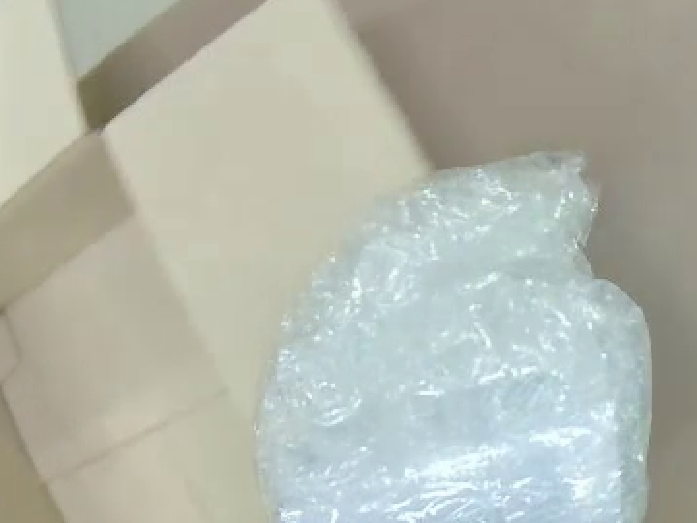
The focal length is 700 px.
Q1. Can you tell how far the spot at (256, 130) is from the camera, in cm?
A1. Roughly 27.7 centimeters from the viewpoint.

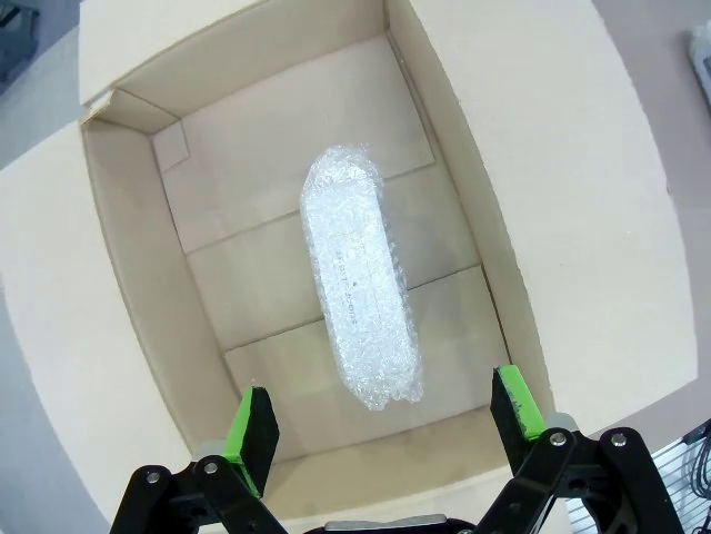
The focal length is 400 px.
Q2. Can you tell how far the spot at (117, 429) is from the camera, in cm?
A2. Roughly 25.8 centimeters from the viewpoint.

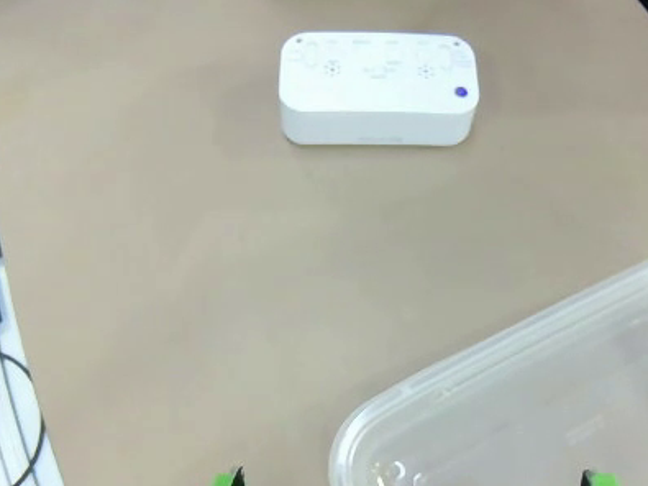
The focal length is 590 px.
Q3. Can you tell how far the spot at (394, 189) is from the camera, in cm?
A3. Roughly 41.8 centimeters from the viewpoint.

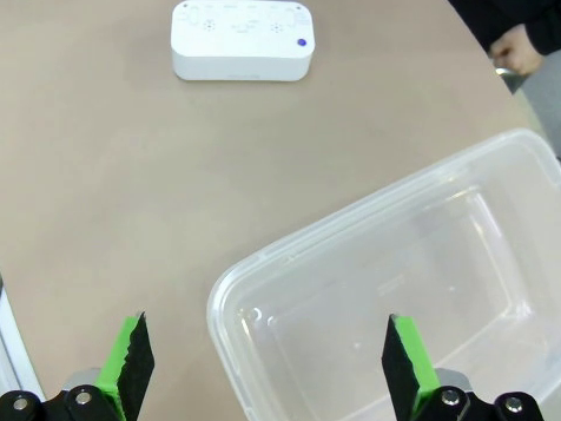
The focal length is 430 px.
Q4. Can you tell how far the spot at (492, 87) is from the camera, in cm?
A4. Roughly 46.5 centimeters from the viewpoint.

